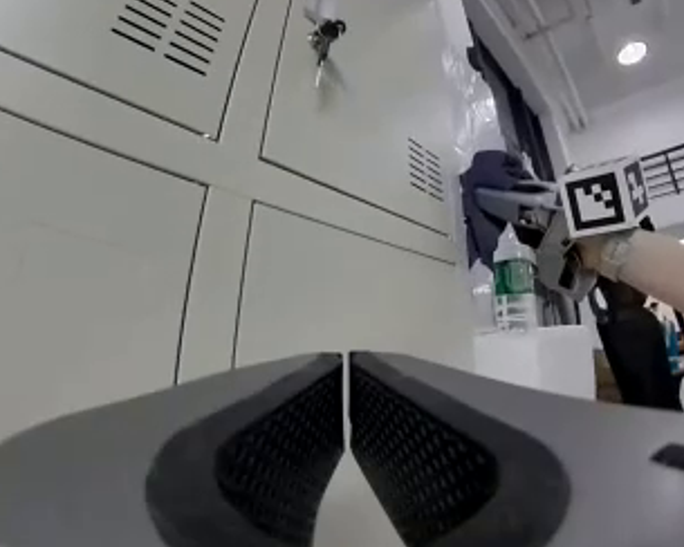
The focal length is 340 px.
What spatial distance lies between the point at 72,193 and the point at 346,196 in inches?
7.63

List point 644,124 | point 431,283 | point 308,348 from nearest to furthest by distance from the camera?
point 308,348, point 431,283, point 644,124

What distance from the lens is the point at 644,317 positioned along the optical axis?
2.751 feet

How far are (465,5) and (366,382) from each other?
4315mm

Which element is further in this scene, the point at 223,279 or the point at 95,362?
the point at 223,279

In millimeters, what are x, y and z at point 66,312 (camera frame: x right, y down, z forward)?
(-127, 25, 137)

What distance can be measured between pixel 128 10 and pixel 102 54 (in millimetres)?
41

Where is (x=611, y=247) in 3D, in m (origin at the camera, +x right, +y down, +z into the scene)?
(0.277, -0.012, 0.299)

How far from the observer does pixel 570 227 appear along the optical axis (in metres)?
0.310

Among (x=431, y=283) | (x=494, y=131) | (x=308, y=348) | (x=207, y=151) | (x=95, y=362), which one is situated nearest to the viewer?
(x=95, y=362)

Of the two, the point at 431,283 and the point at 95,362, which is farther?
the point at 431,283

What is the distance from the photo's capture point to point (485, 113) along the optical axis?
29.14 inches

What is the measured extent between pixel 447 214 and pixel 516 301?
222mm

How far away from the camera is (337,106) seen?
275 mm

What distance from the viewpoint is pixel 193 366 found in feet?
0.588

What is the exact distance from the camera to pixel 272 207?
0.728ft

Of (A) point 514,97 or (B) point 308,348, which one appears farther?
(A) point 514,97

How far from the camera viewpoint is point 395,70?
0.354 m

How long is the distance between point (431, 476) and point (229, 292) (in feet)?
0.489

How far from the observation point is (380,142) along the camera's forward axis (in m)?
0.313

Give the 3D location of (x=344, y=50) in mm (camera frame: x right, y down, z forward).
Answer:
(2, -222, 290)

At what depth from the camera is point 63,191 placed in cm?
13.5

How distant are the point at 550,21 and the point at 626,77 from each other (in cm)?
197.9
